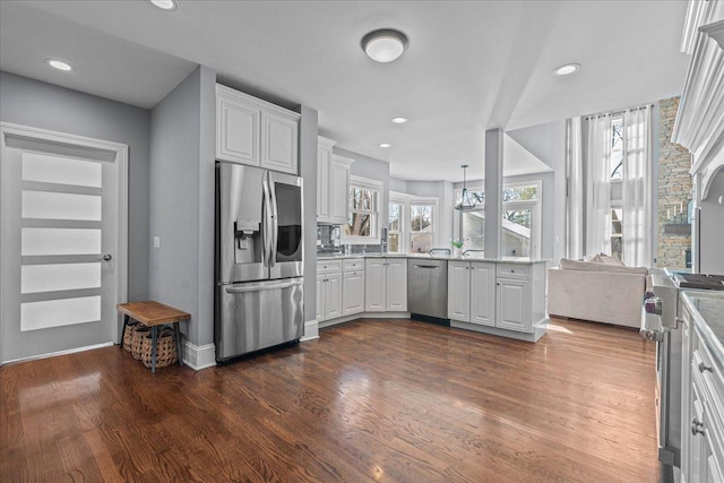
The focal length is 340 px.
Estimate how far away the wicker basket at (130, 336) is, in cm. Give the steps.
Edges: (134, 321), (125, 350)
Real span ~ 30.2 cm
Span in pixels = sqrt((134 - 125)**2 + (350 - 321)**2) = 30 px
Distance from the camera = focal length * real span / span in pixels = 340 * 30.2 / 30 = 342.3 cm
